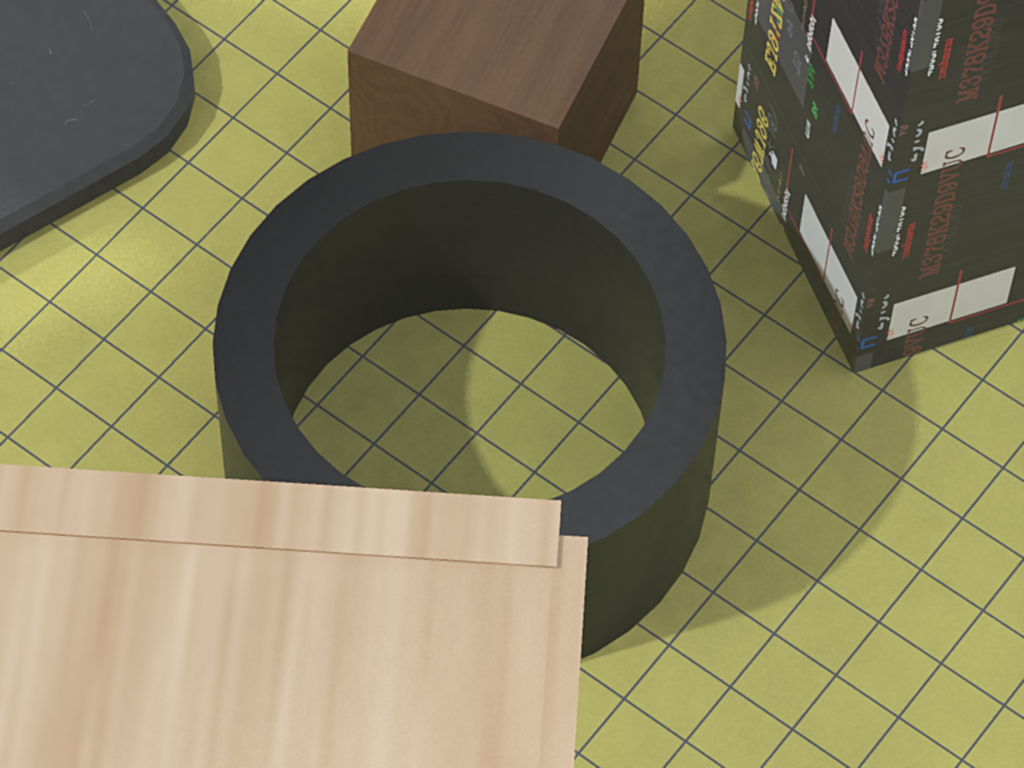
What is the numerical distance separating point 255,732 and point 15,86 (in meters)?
0.378

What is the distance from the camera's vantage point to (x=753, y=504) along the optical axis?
28.85 inches

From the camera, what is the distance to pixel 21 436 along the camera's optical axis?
738 millimetres

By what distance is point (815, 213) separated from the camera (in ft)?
2.429

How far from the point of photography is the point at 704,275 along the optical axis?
2.310ft

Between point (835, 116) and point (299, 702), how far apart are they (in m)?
0.316

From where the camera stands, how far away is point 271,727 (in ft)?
1.366

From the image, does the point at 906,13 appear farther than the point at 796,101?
No

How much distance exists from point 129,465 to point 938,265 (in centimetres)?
16.9

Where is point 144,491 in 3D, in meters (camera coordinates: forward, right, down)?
(0.432, -0.044, 0.013)

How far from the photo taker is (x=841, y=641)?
71.7 centimetres

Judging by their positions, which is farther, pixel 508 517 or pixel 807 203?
pixel 807 203

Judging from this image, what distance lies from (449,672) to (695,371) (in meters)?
0.278

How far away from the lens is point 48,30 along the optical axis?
30.67 inches

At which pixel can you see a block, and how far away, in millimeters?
[495, 70], 730 millimeters

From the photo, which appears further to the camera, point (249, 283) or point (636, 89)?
point (636, 89)

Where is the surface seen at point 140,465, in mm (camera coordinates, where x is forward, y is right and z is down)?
(735, -76, 17)

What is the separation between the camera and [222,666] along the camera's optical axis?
1.379 ft
